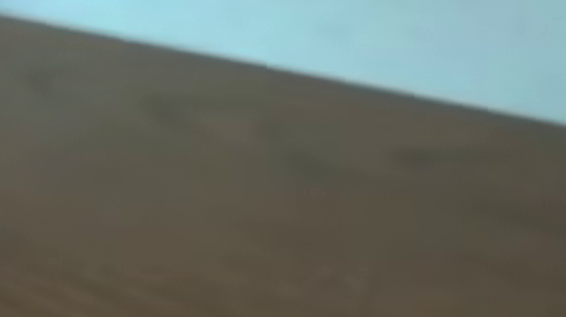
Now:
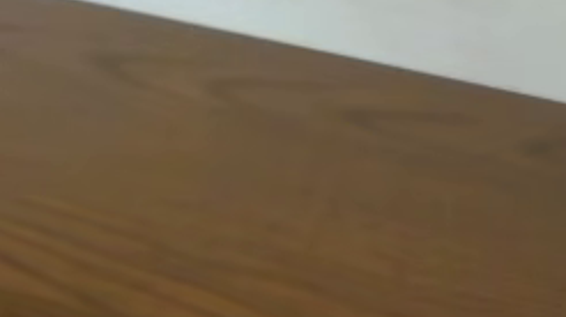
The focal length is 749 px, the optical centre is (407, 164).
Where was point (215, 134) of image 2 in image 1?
[269, 182]
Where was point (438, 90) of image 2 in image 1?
[498, 128]
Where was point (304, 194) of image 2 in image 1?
[361, 247]
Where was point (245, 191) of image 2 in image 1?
[299, 246]
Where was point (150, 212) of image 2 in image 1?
[203, 270]
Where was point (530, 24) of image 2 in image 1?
out of view
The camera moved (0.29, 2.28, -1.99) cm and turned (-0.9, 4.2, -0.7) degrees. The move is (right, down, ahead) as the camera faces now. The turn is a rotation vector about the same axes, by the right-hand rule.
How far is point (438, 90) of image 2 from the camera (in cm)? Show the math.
Same point in image 1: (498, 128)
Lens distortion: small
With the camera's turn undone = (498, 128) rotated by (0.9, -4.2, 0.7) degrees = (443, 117)
Parallax in y = 117 - 90 = 27 px
Pixels from centre = 117 - 164 = -47 px
Depth = (focal length * move down - pixels from centre * move ahead) / parallax = (749 * 2.28 - (-47) * (-1.99)) / 27 = (1707.72 - 93.53) / 27 = 1614.19 / 27 = 59.8 cm
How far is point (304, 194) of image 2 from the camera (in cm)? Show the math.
Same point in image 1: (361, 247)
Lens distortion: small
With the camera's turn undone = (361, 247) rotated by (0.9, -4.2, 0.7) degrees = (305, 235)
Parallax in y = 235 - 194 = 41 px
Pixels from centre = 235 - 164 = 71 px
Depth = (focal length * move down - pixels from centre * move ahead) / parallax = (749 * 2.28 - 71 * (-1.99)) / 41 = (1707.72 - (-141.29)) / 41 = 1849.01 / 41 = 45.1 cm
